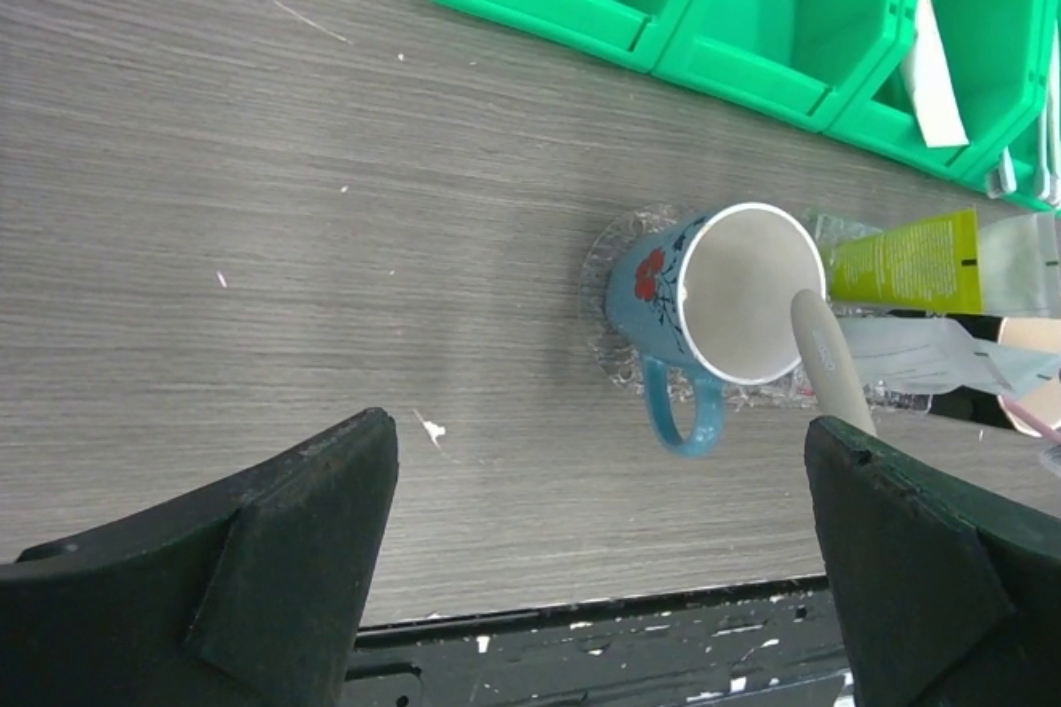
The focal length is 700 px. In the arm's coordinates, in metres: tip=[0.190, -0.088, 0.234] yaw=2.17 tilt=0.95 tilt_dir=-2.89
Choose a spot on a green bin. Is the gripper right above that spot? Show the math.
Green bin: at (593, 2)
Where the gripper would land: (411, 379)
Gap right in the image ~ 0.076 m
Gap up in the image ~ 0.183 m
Image right, in the arm's axes = (cos(yaw), sin(yaw)) = (cos(2.17), sin(2.17)) = (-0.564, 0.826)
Image up, in the arm's axes = (-sin(yaw), cos(yaw)) = (-0.826, -0.564)
Move = gap right * image right + gap up * image up = 0.076 * (-0.564, 0.826) + 0.183 * (-0.826, -0.564) = (-0.194, -0.040) m
Goal = tip + move = (0.190, -0.088) + (-0.194, -0.040) = (-0.004, -0.128) m
Length of the move = sqrt((-0.194)**2 + (-0.040)**2) = 0.198 m
Lined up (within 0.02 m)? 0.198 >= 0.02, so no
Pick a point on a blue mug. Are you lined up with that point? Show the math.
Blue mug: at (707, 279)
Where the gripper would land: (411, 379)
Gap right in the image ~ 0.158 m
Gap up in the image ~ 0.054 m
Image right, in the arm's axes = (cos(yaw), sin(yaw)) = (cos(2.17), sin(2.17)) = (-0.564, 0.826)
Image up, in the arm's axes = (-sin(yaw), cos(yaw)) = (-0.826, -0.564)
Move = gap right * image right + gap up * image up = 0.158 * (-0.564, 0.826) + 0.054 * (-0.826, -0.564) = (-0.134, 0.100) m
Goal = tip + move = (0.190, -0.088) + (-0.134, 0.100) = (0.056, 0.012) m
Length of the move = sqrt((-0.134)**2 + 0.100**2) = 0.167 m
Lined up (within 0.02 m)? 0.167 >= 0.02, so no
